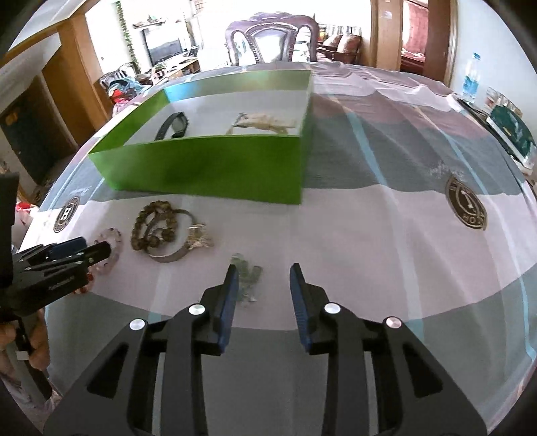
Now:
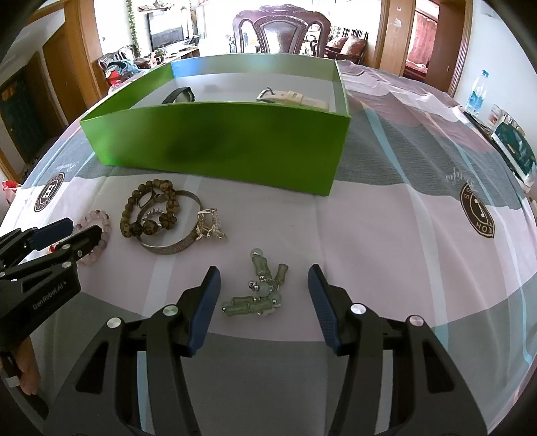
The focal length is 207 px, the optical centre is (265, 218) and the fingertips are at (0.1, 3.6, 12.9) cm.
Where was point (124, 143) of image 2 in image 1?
[128, 171]
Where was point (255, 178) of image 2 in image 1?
[237, 194]
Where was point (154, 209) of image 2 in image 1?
[157, 226]
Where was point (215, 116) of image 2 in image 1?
[200, 147]
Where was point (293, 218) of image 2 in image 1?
[269, 226]
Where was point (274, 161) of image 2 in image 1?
[248, 180]
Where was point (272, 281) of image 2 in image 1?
[247, 280]
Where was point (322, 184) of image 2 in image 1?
[293, 195]
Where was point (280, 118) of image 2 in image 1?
[249, 145]
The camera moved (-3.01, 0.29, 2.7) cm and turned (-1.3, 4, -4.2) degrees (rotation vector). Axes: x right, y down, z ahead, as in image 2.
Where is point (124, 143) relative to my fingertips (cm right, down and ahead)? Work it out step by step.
Match in image 1: (128, 171)
Lens distortion: too large to triangulate
Estimated depth ≈ 16.1 cm
Right of the camera ≈ -14.1 cm
Down from the camera ≈ -7.4 cm
From the fingertips = (right, down, depth) − fingertips = (-14.1, -7.4, 16.1) − (0.1, 3.6, 12.9) = (-14.2, -11.0, 3.2) cm
Is that point where the fingertips would close? no
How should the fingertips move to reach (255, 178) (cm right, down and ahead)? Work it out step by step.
Match in image 1: (237, 194)
Lens distortion: small
Without the rotation = (237, 194) rotated by (1.3, -4, 4.2) degrees = (224, 186)
Disparity in x = 224 − 255 = -31 px
Pixels from centre = 224 − 265 = -41 px
Depth = (focal length × move right − pixels from centre × move ahead) / disparity = (207 × (-3.01) − (-41) × 2.7) / (-31) = (-623.07 − (-110.7)) / (-31) = -512.37 / (-31) = 16.5 cm
Right of the camera = (x − centre x) × depth / focal length = (255 − 265) × 16.5 / 207 = -0.8 cm
Down from the camera = (y − centre y) × depth / focal length = (178 − 218) × 16.5 / 207 = -3.2 cm
From the fingertips = (right, down, depth) − fingertips = (-0.8, -3.2, 16.5) − (0.1, 3.6, 12.9) = (-0.9, -6.8, 3.6) cm
Is that point where the fingertips would close? no
